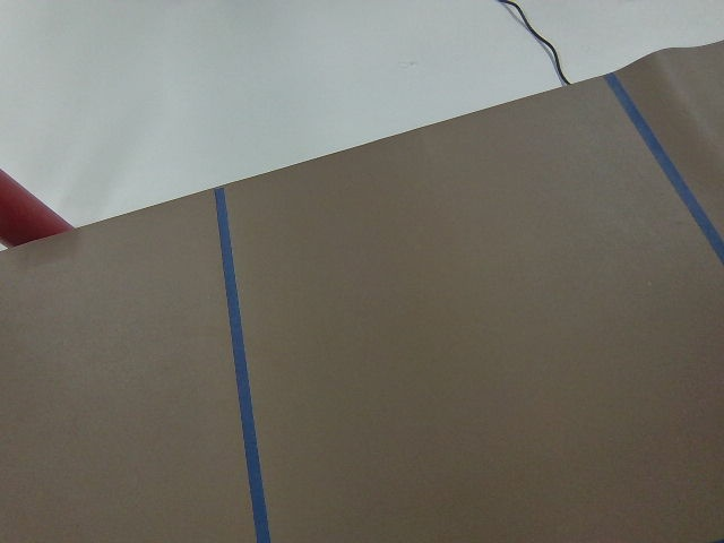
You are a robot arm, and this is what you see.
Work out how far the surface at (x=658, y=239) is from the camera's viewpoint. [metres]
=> 0.432m
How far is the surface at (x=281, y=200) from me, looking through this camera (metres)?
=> 0.506m
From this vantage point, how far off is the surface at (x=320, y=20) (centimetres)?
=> 76.3cm
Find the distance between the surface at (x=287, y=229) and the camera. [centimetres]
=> 49.2cm
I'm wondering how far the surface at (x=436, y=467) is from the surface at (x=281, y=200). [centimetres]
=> 27.8cm
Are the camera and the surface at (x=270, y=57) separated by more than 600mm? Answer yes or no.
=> yes
